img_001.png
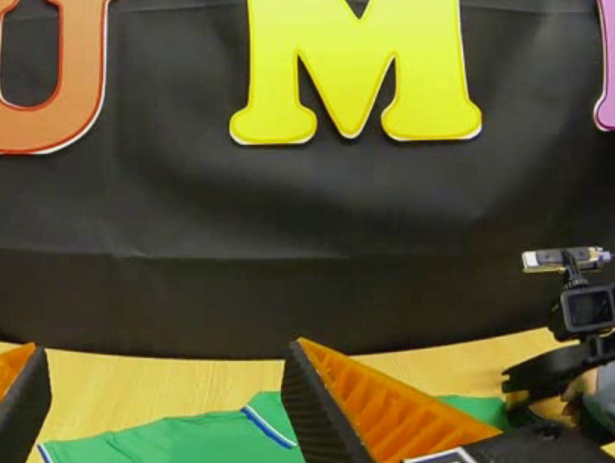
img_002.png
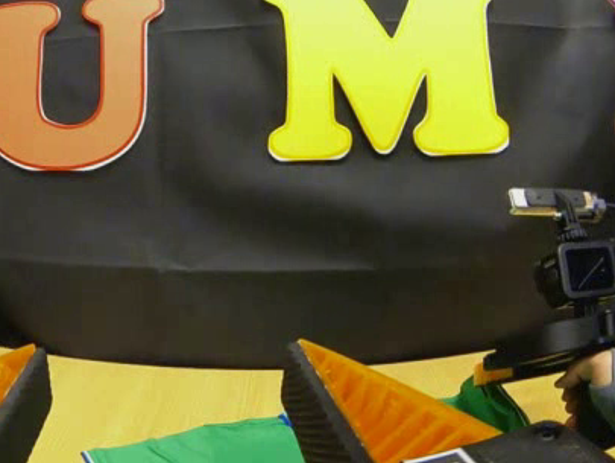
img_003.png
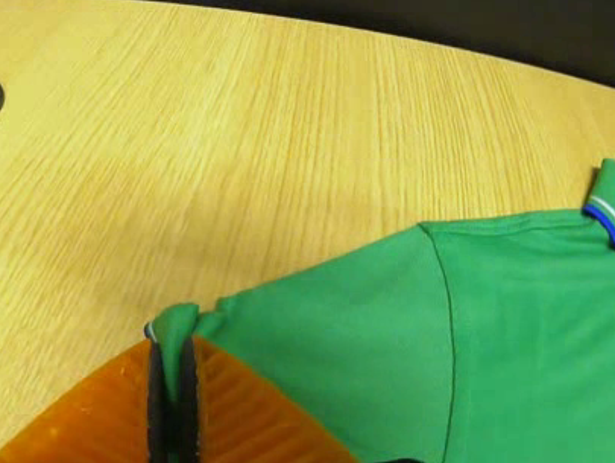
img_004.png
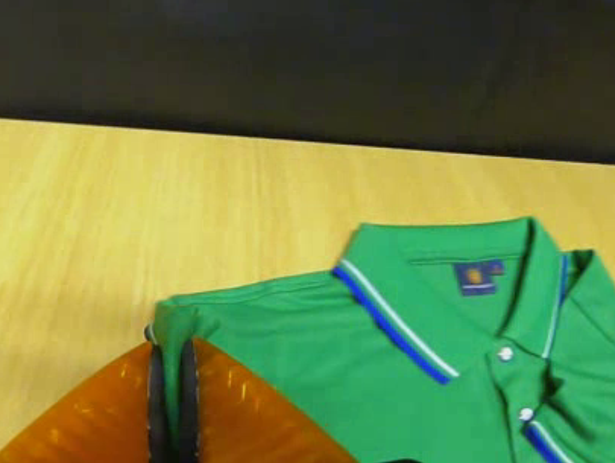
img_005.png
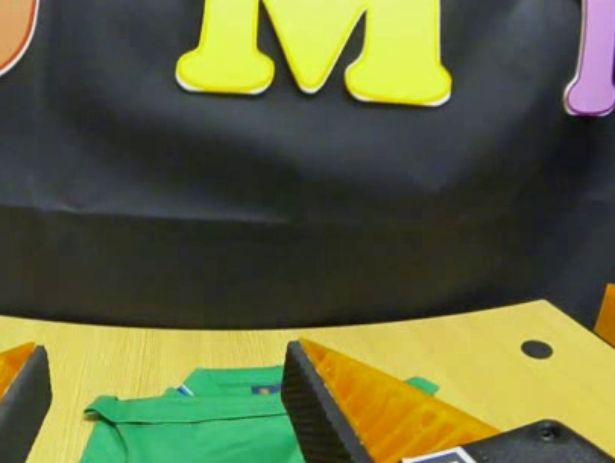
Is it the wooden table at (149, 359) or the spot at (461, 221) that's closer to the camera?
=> The wooden table at (149, 359) is closer.
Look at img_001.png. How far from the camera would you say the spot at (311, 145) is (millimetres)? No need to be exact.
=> Approximately 609 mm.
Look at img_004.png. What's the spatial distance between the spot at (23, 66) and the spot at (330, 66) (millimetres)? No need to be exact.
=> About 221 mm apart.
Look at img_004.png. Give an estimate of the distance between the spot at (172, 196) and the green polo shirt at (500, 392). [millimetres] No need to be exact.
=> Roughly 231 mm.
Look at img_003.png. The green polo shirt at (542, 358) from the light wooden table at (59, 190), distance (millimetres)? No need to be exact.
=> Close to 200 mm.
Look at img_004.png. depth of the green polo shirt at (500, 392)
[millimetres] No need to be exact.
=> It's 236 mm away.
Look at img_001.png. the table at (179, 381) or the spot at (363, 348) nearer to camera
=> That would be the table at (179, 381).
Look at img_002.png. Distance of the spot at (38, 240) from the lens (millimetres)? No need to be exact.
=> 615 mm or so.
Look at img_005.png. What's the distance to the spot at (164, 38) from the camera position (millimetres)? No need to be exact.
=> I'd say 478 mm.
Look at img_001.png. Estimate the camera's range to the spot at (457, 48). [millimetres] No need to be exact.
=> Depth: 606 mm.
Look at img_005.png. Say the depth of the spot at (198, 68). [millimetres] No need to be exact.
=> About 496 mm from the camera.
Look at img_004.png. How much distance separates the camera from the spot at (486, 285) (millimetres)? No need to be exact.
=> The depth is 290 mm.
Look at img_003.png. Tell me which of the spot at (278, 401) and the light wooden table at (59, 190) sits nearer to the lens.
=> Closer: the spot at (278, 401)
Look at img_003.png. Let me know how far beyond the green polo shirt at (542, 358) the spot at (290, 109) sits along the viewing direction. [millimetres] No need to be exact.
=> Roughly 47 mm.
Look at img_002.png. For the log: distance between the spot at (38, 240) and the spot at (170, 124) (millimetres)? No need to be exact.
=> Just about 270 mm.
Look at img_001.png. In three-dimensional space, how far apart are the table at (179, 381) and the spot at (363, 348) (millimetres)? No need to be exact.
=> roughly 261 mm
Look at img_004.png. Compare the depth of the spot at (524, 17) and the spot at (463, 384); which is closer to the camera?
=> Should be the spot at (463, 384).
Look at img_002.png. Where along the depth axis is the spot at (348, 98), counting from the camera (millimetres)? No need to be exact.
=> I'd say 625 mm.
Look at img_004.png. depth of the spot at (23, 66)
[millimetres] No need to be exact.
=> About 279 mm.
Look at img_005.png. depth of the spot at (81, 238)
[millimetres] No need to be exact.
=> Depth: 521 mm.
